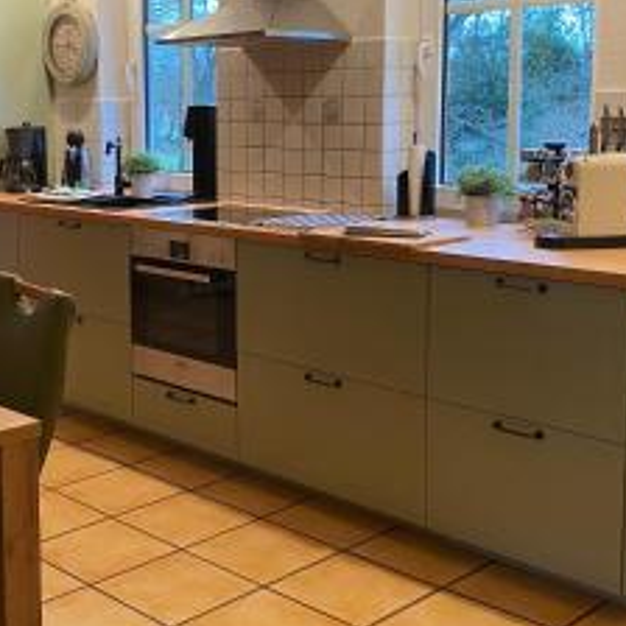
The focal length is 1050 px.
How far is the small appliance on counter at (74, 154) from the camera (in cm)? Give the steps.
Endpoints: (76, 129), (73, 187)
Real span: about 27.5 cm
Apparent span = sqrt((76 - 73)^2 + (187 - 129)^2) = 58 px
Depth = focal length * real span / apparent span = 1050 * 27.5 / 58 = 497.8 cm
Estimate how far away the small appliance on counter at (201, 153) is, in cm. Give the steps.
Endpoints: (201, 104), (201, 201)
Real span: about 39.8 cm
Apparent span = 201 - 104 = 97 px
Depth = focal length * real span / apparent span = 1050 * 39.8 / 97 = 430.8 cm
